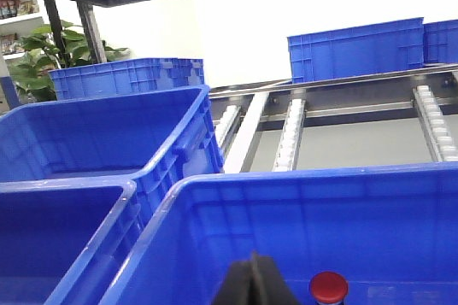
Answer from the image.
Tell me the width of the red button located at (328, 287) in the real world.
Approximately 38 mm.
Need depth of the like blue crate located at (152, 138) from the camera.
Roughly 853 mm.
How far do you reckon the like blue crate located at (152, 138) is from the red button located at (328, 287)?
They're about 538 mm apart.
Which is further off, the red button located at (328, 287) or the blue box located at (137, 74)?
The blue box, by depth.
